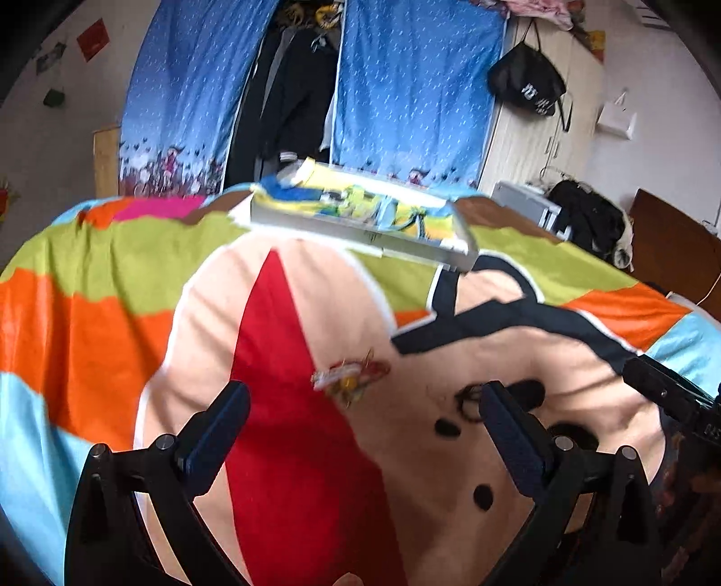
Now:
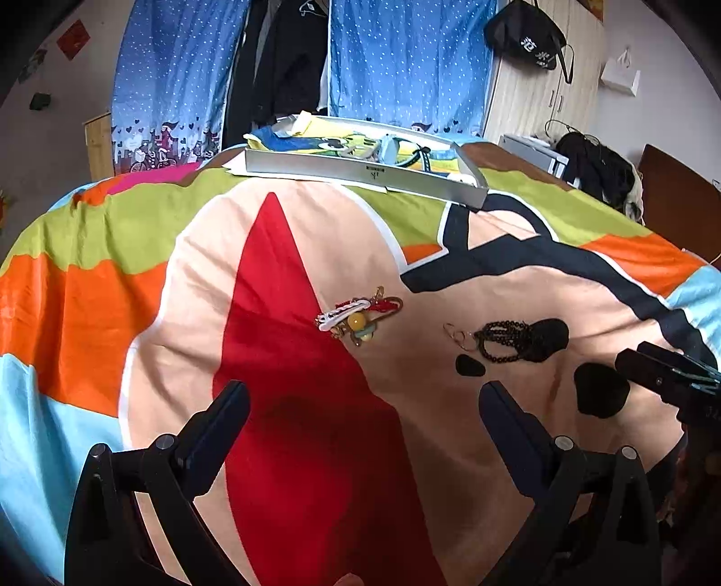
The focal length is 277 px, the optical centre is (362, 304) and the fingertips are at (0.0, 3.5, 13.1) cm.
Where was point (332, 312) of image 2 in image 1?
[326, 373]
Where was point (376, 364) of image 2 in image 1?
[363, 424]
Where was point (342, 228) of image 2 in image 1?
[338, 290]
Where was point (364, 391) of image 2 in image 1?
[353, 448]
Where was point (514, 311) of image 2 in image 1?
[494, 373]
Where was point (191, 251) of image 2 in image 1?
[197, 302]
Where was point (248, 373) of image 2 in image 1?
[250, 426]
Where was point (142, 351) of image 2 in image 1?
[153, 398]
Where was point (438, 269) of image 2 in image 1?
[425, 333]
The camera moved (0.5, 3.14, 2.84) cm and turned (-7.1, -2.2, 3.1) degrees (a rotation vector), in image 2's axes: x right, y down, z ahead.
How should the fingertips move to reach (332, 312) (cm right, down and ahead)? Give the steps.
Same point in image 1: (326, 373)
Lens distortion: too large to triangulate
Depth ~ 27.1 cm
Right of the camera = (x - centre x) * depth / focal length = (332 - 362) * 27.1 / 277 = -2.9 cm
Down from the camera = (y - centre y) * depth / focal length = (312 - 304) * 27.1 / 277 = 0.8 cm
From the fingertips = (right, down, depth) - fingertips = (-2.9, 0.8, 27.1) - (0.0, 3.5, 13.1) = (-2.9, -2.7, 14.0) cm
If I closed now, would that point be between the fingertips? no
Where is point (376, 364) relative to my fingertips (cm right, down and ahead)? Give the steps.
Same point in image 1: (363, 424)
Lens distortion: too large to triangulate
Depth ~ 23.3 cm
Right of the camera ~ 1.2 cm
Down from the camera ~ 5.2 cm
From the fingertips = (right, down, depth) - fingertips = (1.2, 5.2, 23.3) - (0.0, 3.5, 13.1) = (1.2, 1.7, 10.2) cm
If I closed now, would that point be between the fingertips? no
